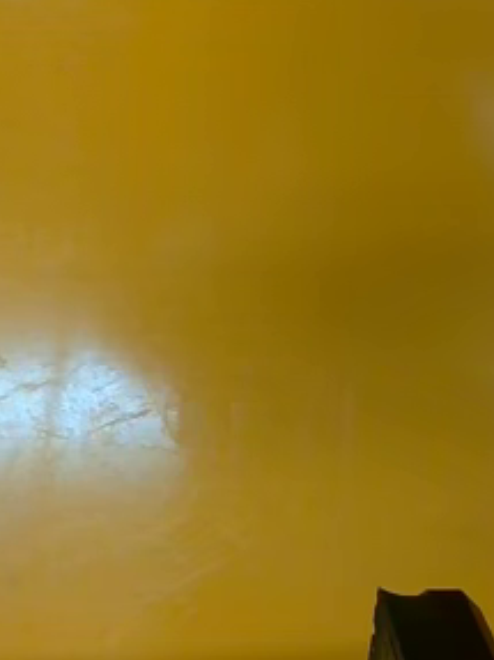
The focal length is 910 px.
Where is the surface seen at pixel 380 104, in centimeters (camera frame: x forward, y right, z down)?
(19.3, 2.9, -4.9)

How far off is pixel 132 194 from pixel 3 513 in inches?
4.11

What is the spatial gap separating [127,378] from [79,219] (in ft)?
0.151

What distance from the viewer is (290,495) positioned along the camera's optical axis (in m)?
0.256

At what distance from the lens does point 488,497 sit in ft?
0.856

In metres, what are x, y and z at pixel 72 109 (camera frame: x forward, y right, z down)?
(0.189, -0.038, -0.047)

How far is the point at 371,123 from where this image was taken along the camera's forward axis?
0.642 feet

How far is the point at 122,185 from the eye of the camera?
0.200 metres

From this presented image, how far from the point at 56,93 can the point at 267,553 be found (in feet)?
0.479

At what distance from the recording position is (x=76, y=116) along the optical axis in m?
0.189

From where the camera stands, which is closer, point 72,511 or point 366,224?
point 366,224

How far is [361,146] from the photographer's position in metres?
0.199

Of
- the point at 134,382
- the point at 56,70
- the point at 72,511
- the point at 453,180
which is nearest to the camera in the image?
the point at 56,70

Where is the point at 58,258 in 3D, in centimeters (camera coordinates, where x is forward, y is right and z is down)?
(20.9, -4.4, -1.7)

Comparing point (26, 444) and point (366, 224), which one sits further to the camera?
point (26, 444)

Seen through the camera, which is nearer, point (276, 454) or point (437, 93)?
point (437, 93)

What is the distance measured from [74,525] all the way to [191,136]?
0.120 metres

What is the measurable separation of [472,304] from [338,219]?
0.136 feet

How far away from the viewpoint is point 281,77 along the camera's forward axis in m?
0.188

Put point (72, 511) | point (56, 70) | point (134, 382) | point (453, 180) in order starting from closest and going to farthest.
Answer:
point (56, 70) → point (453, 180) → point (134, 382) → point (72, 511)

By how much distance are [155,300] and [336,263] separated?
0.144 ft

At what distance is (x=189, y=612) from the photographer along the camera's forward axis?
279 mm

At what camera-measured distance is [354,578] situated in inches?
10.86
